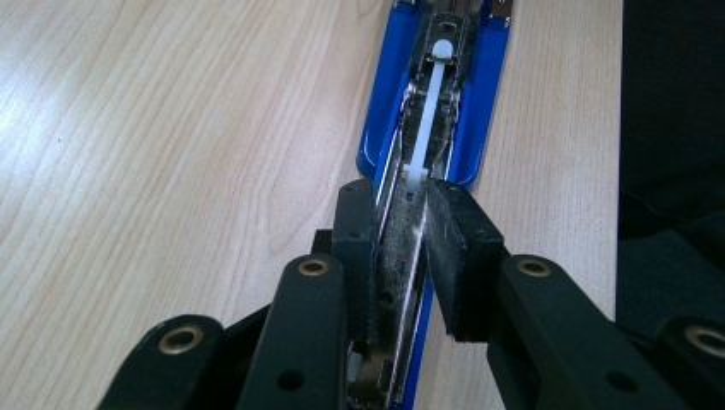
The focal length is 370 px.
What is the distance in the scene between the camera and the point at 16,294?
0.462 feet

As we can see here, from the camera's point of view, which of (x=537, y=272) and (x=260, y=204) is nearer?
(x=537, y=272)

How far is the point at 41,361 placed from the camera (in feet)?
0.43

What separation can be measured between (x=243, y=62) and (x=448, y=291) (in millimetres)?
154

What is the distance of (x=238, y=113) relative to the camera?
0.555 ft

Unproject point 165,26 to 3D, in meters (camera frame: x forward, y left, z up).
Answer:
(0.190, 0.102, 0.092)

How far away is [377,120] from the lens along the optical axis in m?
0.15

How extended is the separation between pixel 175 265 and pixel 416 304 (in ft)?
0.33

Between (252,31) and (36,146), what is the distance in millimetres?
112

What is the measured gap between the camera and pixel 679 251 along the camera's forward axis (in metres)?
0.21

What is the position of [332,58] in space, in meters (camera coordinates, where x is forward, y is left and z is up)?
(0.180, 0.015, 0.071)

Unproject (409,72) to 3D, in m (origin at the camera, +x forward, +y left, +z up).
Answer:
(0.130, -0.016, 0.046)

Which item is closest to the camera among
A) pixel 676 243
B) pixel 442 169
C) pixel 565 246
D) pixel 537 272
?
pixel 537 272

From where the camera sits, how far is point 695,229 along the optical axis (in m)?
0.23

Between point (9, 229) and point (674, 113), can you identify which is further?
point (674, 113)

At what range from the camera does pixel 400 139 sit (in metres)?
0.11

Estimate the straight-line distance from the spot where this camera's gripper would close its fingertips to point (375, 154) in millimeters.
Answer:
42

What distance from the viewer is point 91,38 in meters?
0.19

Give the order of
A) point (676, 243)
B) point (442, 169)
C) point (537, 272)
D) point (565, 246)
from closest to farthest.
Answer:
point (537, 272) → point (442, 169) → point (565, 246) → point (676, 243)

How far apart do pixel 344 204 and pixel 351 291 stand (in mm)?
21

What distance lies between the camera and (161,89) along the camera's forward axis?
0.575 feet

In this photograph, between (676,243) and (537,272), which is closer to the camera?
(537,272)

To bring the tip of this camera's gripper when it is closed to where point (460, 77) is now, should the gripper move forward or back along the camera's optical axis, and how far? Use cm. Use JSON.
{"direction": "forward", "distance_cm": 1.9}

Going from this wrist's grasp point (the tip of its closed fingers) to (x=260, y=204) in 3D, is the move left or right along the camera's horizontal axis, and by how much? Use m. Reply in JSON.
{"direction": "left", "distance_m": 0.052}

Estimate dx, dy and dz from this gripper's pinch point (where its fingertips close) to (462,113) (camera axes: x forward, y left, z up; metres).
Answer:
(0.015, -0.024, 0.033)

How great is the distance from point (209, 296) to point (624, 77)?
282 mm

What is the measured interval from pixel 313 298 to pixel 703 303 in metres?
0.22
